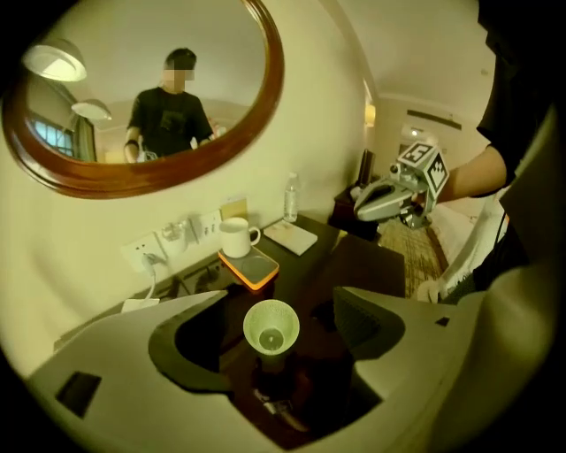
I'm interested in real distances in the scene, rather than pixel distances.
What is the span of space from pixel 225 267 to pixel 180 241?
0.150m

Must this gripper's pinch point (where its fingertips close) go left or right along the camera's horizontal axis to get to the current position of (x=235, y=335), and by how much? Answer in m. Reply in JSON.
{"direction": "left", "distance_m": 0.092}

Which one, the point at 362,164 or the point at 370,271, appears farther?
the point at 362,164

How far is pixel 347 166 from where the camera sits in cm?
127.6

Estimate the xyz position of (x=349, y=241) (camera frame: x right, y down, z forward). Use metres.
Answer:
(0.281, 0.068, 0.493)

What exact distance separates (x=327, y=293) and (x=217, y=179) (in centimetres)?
42.8

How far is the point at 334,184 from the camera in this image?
3.691 feet

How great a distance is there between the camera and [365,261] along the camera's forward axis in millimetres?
400

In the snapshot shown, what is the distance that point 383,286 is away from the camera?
1.015ft

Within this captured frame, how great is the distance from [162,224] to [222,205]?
17.7 cm

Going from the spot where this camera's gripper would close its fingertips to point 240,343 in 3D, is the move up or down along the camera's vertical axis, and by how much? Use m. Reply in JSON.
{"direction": "down", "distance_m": 0.171}

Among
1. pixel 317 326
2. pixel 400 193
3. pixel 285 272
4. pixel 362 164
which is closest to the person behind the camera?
pixel 400 193

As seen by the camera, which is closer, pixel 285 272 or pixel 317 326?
pixel 317 326

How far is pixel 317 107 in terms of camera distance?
1.859 ft

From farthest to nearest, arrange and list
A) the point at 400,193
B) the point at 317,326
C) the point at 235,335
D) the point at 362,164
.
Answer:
the point at 362,164
the point at 317,326
the point at 235,335
the point at 400,193

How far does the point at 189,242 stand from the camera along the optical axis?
34.0 cm

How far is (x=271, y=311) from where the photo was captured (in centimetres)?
22.0

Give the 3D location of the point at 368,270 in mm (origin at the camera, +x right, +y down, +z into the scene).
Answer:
(282, 143, 365)

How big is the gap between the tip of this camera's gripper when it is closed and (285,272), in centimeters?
26.5

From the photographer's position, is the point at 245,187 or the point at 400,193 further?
the point at 245,187

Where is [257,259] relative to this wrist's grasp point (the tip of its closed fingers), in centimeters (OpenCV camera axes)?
(-6.9, 4.7, 26.7)

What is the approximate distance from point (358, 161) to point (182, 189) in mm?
2170

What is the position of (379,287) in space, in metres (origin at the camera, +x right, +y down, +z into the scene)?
(0.287, 0.177, 0.308)

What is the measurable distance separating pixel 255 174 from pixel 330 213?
1.056 meters

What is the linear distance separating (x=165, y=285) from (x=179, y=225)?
0.614ft

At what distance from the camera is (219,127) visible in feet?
0.937

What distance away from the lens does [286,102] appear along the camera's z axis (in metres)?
0.417
